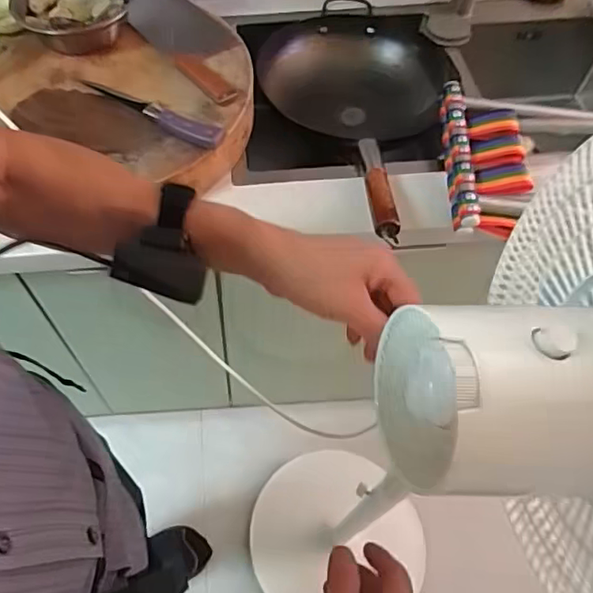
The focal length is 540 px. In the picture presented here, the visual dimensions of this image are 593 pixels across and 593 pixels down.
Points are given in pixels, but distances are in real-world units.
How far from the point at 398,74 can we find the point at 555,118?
1.038 feet

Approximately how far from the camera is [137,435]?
1351 mm

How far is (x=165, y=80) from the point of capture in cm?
78.8

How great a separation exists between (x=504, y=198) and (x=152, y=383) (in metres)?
0.978

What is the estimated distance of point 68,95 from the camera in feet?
2.522

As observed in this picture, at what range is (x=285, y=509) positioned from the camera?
1310mm

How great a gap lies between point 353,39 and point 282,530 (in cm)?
108.3

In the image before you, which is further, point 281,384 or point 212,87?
point 281,384

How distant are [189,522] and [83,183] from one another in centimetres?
109.4

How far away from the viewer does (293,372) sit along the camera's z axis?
1.478 m

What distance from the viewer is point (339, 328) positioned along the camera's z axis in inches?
56.16

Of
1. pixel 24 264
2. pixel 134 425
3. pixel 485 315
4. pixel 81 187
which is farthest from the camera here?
pixel 134 425

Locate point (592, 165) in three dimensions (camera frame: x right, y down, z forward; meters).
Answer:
(0.233, -0.105, 0.453)

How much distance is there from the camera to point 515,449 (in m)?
0.326

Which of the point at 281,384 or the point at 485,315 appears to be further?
the point at 281,384

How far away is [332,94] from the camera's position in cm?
106.5

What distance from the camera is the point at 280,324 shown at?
1.454m

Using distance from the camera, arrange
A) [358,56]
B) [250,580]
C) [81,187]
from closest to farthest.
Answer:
[81,187], [358,56], [250,580]

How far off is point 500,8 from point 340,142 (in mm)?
558

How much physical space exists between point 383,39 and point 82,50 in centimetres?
55.8

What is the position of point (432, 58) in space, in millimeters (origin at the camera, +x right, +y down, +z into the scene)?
(246, -439, 1004)

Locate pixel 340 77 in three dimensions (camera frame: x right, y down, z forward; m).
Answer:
(0.081, -0.427, 1.045)

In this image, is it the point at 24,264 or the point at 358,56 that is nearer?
the point at 24,264
